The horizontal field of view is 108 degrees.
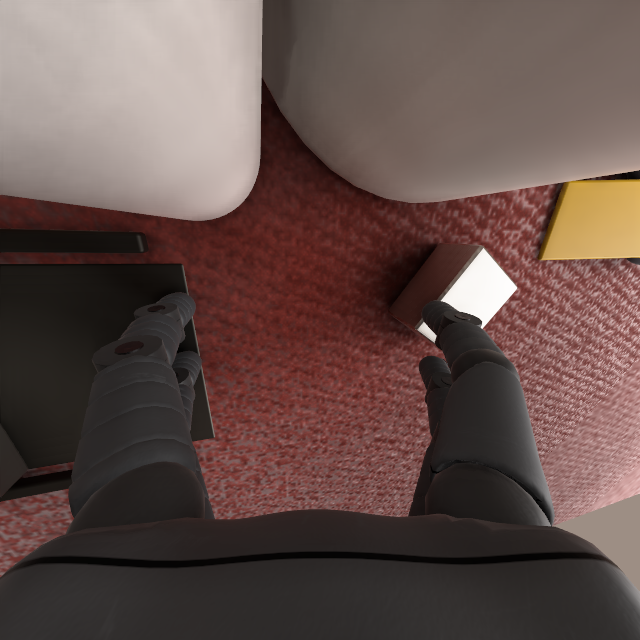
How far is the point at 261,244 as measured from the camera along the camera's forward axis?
131 mm

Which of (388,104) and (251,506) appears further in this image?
(251,506)

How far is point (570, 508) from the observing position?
0.415m

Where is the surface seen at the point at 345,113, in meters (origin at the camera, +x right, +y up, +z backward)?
(0.008, 0.069, -0.076)

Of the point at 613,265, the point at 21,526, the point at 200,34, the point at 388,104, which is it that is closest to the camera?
the point at 200,34

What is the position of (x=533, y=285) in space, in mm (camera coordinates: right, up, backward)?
(182, 29, -194)

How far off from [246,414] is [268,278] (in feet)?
0.341

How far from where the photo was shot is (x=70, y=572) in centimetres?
2.4

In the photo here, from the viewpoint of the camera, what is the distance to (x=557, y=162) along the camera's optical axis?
0.059 m

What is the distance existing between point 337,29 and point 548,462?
19.71 inches

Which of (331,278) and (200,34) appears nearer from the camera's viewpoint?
(200,34)

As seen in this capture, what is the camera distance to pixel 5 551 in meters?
0.163

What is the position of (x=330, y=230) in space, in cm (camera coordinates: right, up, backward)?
(0.6, 5.4, -13.8)

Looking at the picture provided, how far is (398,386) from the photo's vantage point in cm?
19.9

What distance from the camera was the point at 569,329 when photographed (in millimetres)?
228

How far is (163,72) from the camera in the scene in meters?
0.020

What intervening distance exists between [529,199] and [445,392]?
0.159m

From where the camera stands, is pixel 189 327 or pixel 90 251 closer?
pixel 90 251

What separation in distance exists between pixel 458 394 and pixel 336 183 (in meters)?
0.122

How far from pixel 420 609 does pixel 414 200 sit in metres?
0.148

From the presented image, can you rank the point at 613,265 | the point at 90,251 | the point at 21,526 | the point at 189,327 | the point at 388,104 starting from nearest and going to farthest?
the point at 388,104 → the point at 90,251 → the point at 189,327 → the point at 21,526 → the point at 613,265

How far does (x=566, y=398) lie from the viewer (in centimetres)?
27.4

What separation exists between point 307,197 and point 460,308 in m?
0.112
